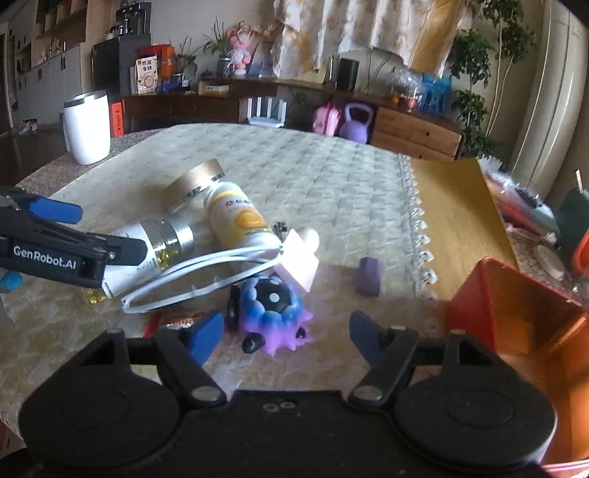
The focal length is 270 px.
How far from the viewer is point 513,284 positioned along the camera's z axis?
0.640 feet

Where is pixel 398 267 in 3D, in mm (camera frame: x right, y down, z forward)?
(114, 17, 271)

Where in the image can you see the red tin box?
(497, 313)

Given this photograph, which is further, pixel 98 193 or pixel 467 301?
pixel 98 193

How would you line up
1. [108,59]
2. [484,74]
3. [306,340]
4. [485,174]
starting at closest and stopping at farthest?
[306,340]
[485,174]
[484,74]
[108,59]

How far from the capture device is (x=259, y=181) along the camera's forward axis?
0.38m

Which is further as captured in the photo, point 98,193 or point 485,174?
point 485,174

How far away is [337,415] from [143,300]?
0.18 meters

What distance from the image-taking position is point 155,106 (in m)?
1.72

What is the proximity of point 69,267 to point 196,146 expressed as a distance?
40.4cm

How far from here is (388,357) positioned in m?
0.07

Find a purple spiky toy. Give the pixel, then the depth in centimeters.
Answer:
(272,313), 15.9 centimeters

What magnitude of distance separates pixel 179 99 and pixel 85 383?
2.06 metres

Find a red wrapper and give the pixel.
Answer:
(177, 320)

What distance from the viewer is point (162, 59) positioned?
169.0cm

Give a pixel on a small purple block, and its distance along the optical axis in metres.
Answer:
(370, 276), 0.238 metres

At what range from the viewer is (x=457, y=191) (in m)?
0.45

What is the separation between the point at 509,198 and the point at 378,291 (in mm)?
414

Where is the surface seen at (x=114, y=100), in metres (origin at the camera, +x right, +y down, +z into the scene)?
(-1.528, -1.319, 1.764)

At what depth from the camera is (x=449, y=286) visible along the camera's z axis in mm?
258

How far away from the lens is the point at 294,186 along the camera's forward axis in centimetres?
37.8
